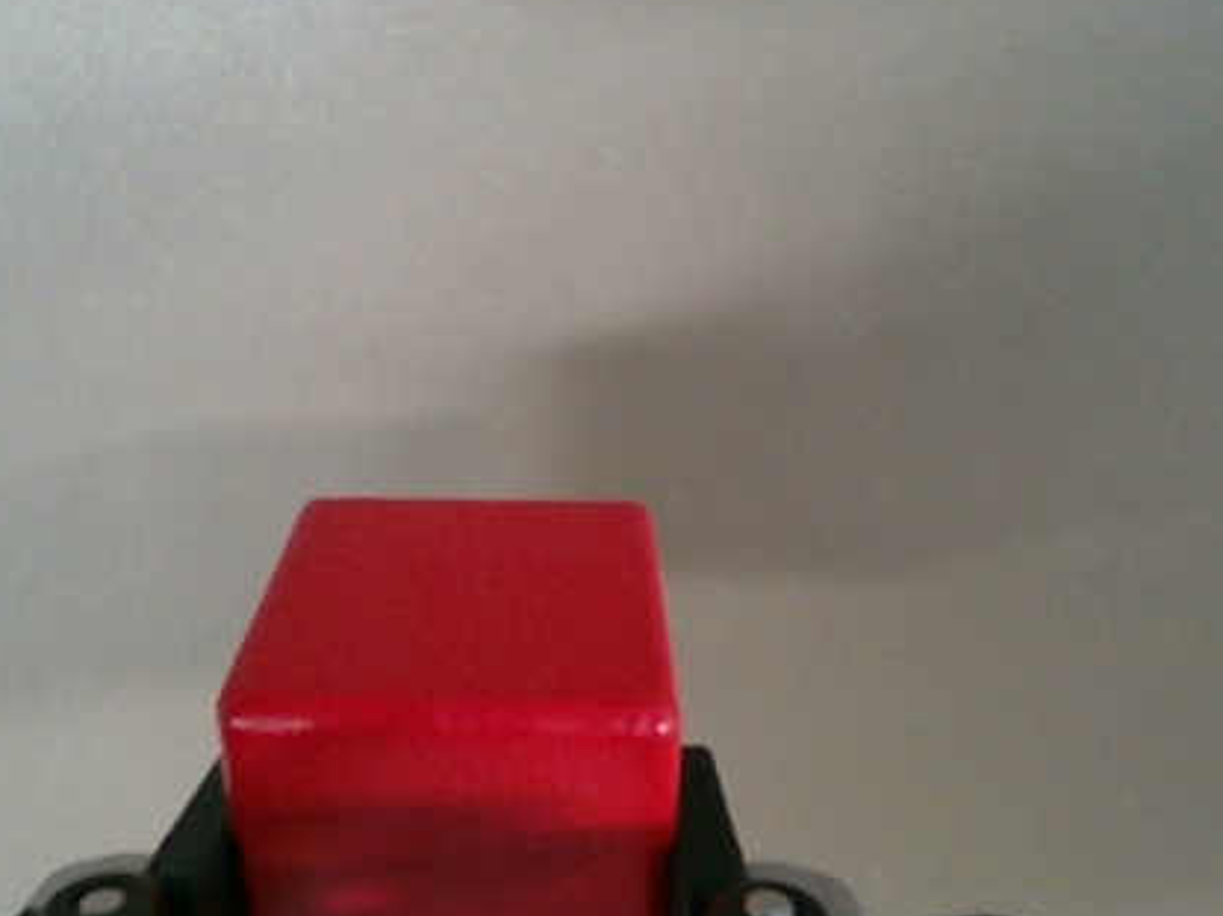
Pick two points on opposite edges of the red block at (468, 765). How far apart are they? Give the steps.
Real size: about 4.8 cm
Edges: (225, 765), (676, 765)
Apparent size = 676 - 225 = 451 px
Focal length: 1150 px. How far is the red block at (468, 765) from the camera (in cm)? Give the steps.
Distance from the camera = focal length * real size / apparent size = 1150 * 4.8 / 451 = 12.2 cm
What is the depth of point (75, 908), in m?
0.114
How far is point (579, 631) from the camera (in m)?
0.130
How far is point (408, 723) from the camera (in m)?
0.118
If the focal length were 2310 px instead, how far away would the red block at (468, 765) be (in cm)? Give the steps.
Distance from the camera = focal length * real size / apparent size = 2310 * 4.8 / 451 = 24.6 cm
